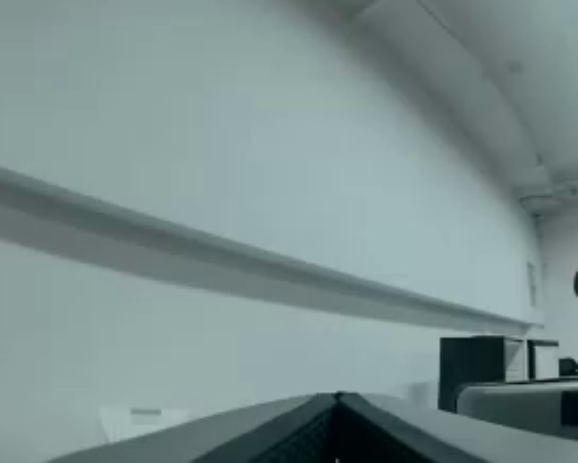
Ranking the point at (260, 79) and the point at (523, 204) by distance from the camera, which comes out farther?
The point at (523, 204).
What's the range from the camera to the point at (502, 315), in metres?
2.10 metres.
From the camera, how far is the point at (500, 83), in metres?
1.91 metres.
